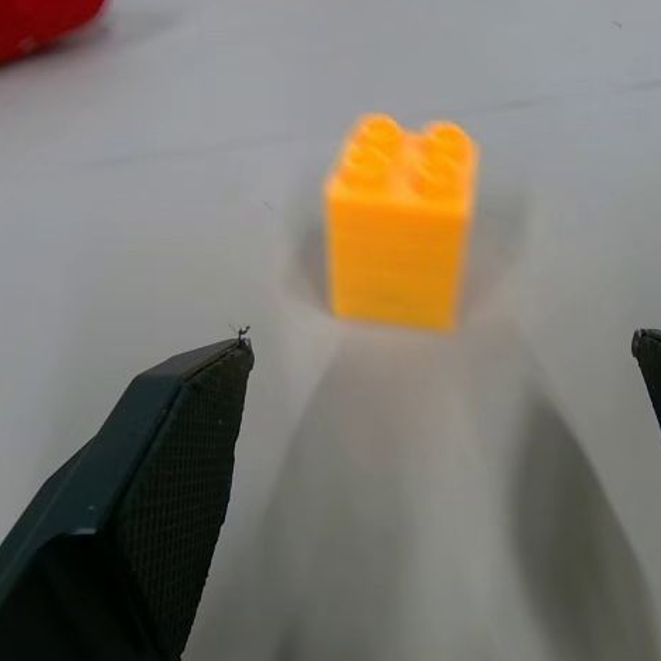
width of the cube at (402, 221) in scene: 3.3 centimetres
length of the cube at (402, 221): 4.9 centimetres
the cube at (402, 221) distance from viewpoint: 12.3 centimetres
